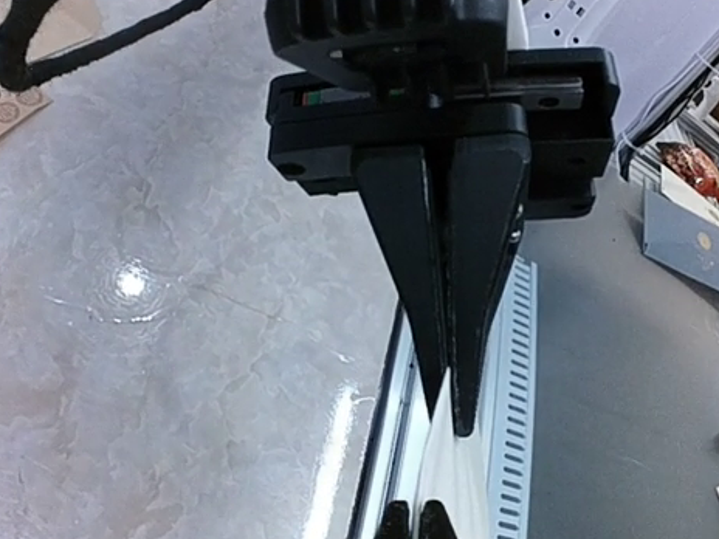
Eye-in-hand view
How far from the camera would you say the spot at pixel 465,222 is, in cm? Leave out the unit. -> 13.2
Depth check: which is nearer the camera, the spot at pixel 259,299 or the spot at pixel 682,377? -> spot at pixel 259,299
What's the camera depth reading for the spot at pixel 650,245, in cm? Leave out the unit. -> 64.3
How far does the camera sit from the spot at pixel 442,521, in cm? Leave out the unit. -> 8.3
distance from the spot at pixel 546,353 to the spot at pixel 442,521, in cm? Leave out the unit. -> 41.5
Less than 26 centimeters between the lens and the spot at pixel 546,353? Reply YES or NO. -> NO
How far back from the lens is the spot at pixel 690,448, in cm? Leave out the unit. -> 47.6
